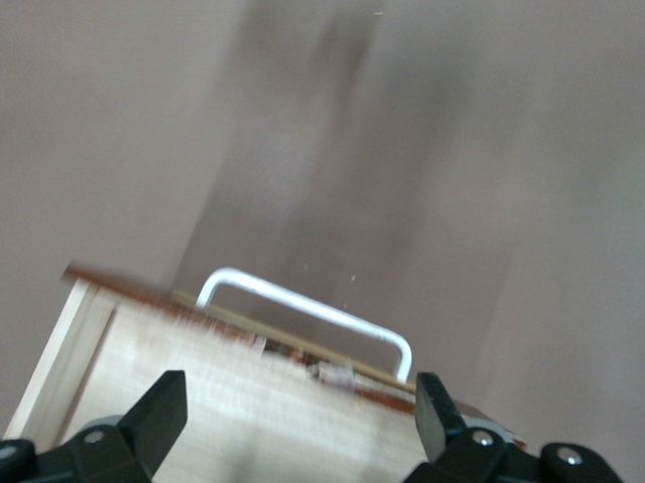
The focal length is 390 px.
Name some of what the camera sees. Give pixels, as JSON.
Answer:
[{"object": "handle", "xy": [303, 307]}]

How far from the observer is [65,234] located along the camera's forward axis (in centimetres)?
43.5

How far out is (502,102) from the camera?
0.461 m

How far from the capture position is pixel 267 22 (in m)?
0.457

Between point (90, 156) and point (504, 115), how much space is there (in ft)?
1.586

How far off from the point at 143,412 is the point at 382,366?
35.2 centimetres

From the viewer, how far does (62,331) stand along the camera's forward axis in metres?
0.267

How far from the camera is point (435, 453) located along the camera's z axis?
0.393 feet

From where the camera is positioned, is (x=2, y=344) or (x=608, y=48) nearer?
(x=2, y=344)

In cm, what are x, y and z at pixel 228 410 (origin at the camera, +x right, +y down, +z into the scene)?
(-7.9, 13.4, 31.7)

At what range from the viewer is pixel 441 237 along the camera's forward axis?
1.474 ft

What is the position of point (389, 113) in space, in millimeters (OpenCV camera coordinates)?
(75, -155, 456)

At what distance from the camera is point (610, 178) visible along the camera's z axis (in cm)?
46.0

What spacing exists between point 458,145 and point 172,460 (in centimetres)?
42.8

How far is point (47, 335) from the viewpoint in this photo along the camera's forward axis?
428 millimetres

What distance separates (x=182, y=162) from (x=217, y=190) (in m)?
0.051
